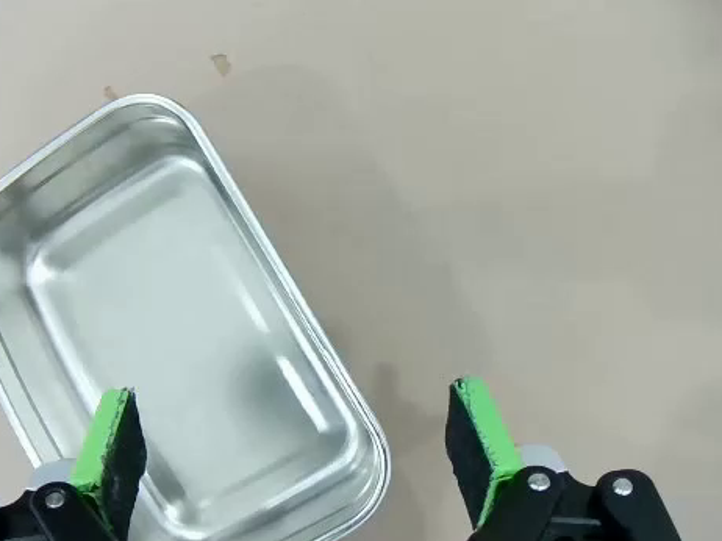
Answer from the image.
> Tell me the distance from the camera to the point at (x=227, y=521).
24.6cm
> Give me the depth of the point at (x=447, y=143).
25.5cm
> Give me the range from the camera to the point at (x=297, y=105).
25.5cm
> what depth is the point at (x=536, y=154) at
25.5cm
